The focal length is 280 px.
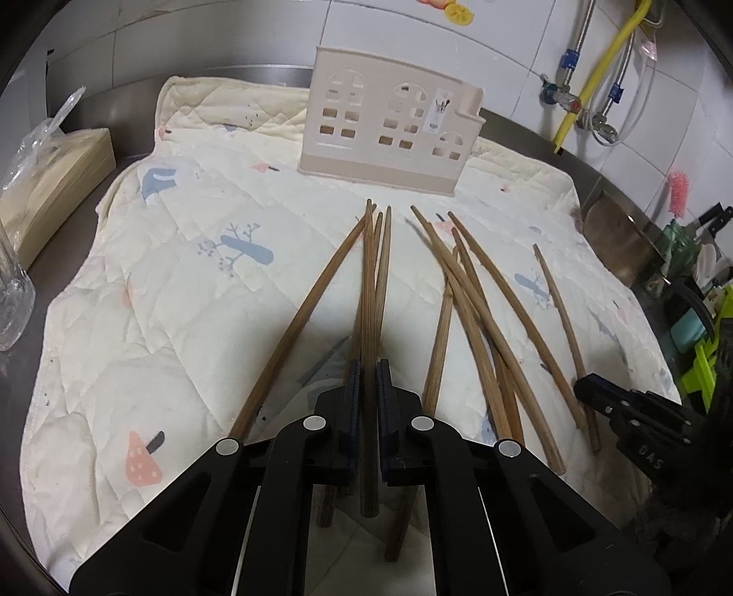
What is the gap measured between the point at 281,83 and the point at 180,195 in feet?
0.641

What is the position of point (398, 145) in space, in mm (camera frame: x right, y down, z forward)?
(31, -158, 265)

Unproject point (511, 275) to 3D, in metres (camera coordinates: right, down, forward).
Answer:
(0.134, -0.019, 0.244)

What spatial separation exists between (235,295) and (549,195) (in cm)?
55.0

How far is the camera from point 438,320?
188mm

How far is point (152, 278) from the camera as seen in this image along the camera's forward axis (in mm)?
151

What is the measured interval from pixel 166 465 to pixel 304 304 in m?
0.123

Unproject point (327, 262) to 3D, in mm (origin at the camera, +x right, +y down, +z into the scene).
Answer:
(-30, -24, 200)

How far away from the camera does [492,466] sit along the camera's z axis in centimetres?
5.9

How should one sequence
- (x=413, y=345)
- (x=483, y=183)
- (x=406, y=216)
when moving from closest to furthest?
(x=413, y=345) → (x=406, y=216) → (x=483, y=183)

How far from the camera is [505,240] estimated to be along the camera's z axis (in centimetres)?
28.6

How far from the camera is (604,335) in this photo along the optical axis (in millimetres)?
223

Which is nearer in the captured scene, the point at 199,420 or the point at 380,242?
the point at 199,420

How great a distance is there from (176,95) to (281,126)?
15.7 centimetres

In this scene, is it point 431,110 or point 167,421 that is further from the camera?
point 431,110

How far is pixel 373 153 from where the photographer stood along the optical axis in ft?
0.890

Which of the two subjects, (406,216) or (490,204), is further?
(490,204)

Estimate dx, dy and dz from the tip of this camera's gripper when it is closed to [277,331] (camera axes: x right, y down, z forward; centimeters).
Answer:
(-5.2, -1.5, 2.3)

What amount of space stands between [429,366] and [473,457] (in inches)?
3.89

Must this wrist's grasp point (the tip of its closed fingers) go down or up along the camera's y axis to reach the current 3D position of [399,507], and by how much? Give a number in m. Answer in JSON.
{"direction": "down", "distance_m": 0.063}

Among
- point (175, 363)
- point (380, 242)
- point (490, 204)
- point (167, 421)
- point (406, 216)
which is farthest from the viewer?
point (490, 204)

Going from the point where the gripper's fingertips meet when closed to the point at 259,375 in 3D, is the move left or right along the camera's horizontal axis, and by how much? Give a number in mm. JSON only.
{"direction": "left", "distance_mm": 56}

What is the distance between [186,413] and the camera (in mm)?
108

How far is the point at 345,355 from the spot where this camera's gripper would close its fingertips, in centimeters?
2.7

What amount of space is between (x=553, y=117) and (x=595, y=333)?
42.2 centimetres

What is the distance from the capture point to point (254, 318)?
15.5 centimetres

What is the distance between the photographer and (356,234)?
0.225 m
